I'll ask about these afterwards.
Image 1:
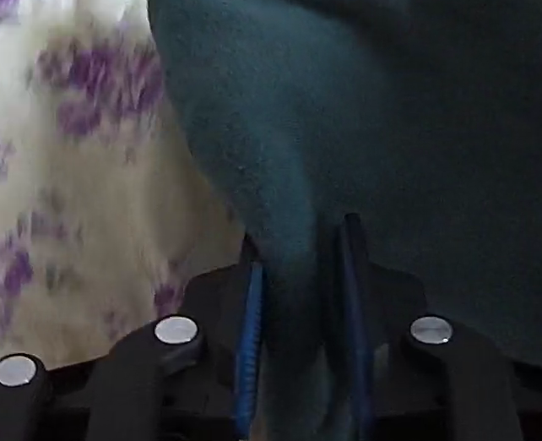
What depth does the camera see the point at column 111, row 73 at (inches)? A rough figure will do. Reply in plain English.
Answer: The z-distance from the camera to the point at column 111, row 73 is 7 inches.
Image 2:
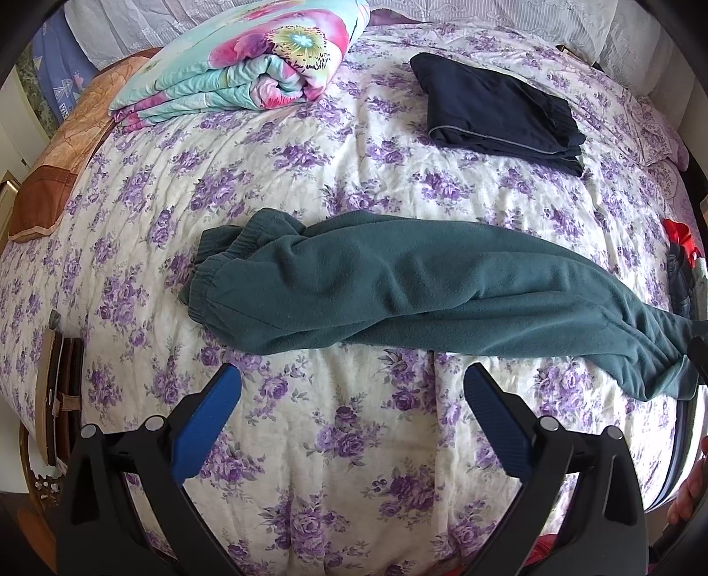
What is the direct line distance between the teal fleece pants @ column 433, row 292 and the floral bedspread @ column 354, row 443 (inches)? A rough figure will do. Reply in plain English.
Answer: The teal fleece pants @ column 433, row 292 and the floral bedspread @ column 354, row 443 sit about 5 inches from each other.
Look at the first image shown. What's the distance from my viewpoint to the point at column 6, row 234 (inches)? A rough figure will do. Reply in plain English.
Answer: From where the picture was taken, the point at column 6, row 234 is about 6 inches away.
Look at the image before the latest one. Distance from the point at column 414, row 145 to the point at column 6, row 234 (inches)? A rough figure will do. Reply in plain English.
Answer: The estimated distance from the point at column 414, row 145 to the point at column 6, row 234 is 5 inches.
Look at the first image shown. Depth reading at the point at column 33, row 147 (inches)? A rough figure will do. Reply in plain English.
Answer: Along the camera's viewing axis, the point at column 33, row 147 is 7 inches out.
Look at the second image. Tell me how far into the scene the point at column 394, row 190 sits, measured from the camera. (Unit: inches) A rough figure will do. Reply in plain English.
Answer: The camera's distance to the point at column 394, row 190 comes out to 10 inches.
